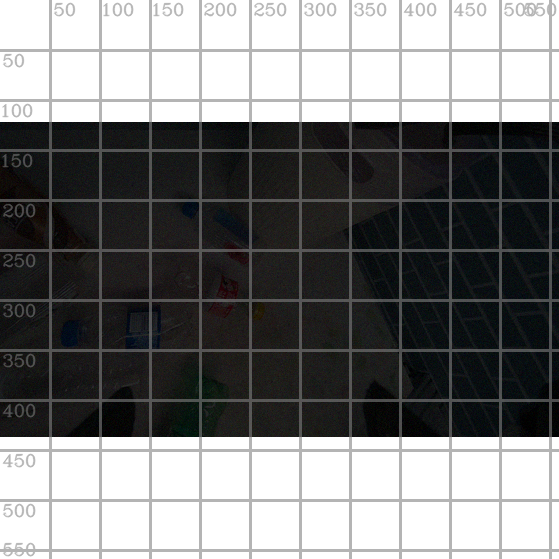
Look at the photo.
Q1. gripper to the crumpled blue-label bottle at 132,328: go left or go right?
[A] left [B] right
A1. [A]

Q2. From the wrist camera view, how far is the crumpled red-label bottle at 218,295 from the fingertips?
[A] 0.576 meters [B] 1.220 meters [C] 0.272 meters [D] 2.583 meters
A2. [C]

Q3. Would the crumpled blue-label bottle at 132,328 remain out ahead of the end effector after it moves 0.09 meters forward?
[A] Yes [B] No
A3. [A]

